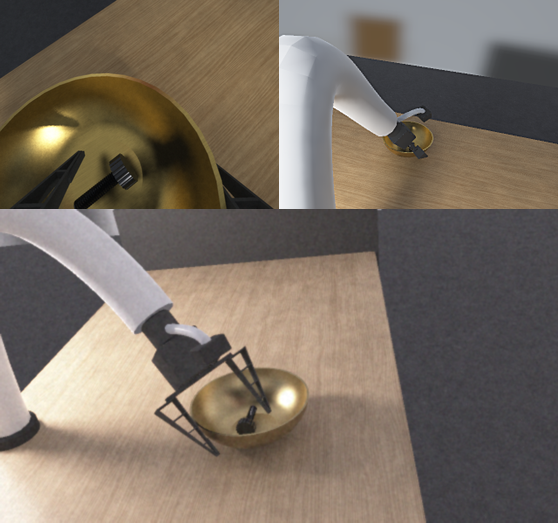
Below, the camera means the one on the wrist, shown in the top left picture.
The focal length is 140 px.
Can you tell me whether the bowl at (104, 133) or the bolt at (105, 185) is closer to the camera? The bolt.
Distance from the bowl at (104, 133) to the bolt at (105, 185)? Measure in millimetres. 52 mm.
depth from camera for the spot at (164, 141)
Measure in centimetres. 12.7 cm.
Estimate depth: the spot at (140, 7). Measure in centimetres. 23.4 cm.
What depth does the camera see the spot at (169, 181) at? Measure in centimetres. 11.9 cm.
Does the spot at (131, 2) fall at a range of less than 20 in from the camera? Yes.
